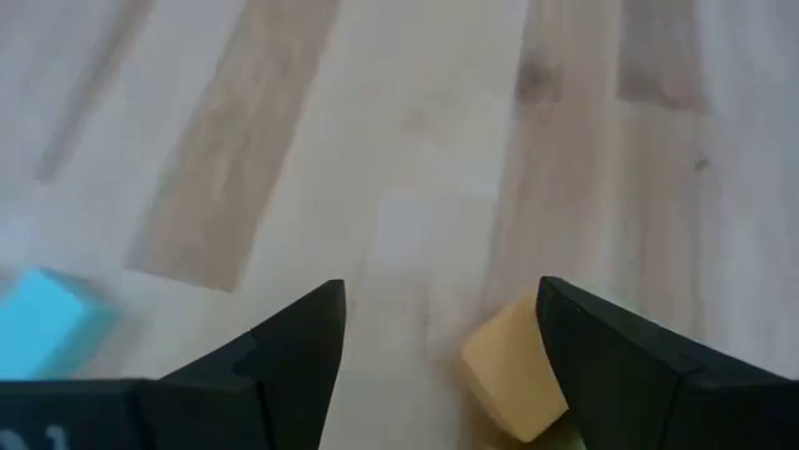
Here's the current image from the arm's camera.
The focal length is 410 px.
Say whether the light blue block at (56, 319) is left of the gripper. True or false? true
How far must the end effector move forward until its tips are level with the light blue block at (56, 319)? 1.7 cm more.
